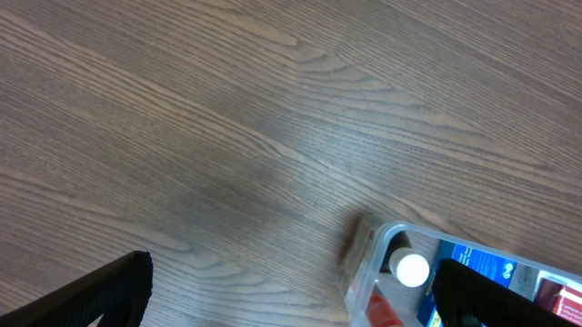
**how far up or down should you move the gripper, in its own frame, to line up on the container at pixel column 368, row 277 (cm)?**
It's 14.5 centimeters down.

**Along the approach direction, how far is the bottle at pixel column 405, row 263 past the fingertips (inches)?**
Something like 4.8 inches.

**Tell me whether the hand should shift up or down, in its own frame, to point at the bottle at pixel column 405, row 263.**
Move down.

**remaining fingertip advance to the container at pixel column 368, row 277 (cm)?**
13.1 centimeters.

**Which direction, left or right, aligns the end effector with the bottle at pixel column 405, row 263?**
Pretty sure it's right.

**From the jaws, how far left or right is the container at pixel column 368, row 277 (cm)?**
Estimate: 7.2 centimeters to the right.

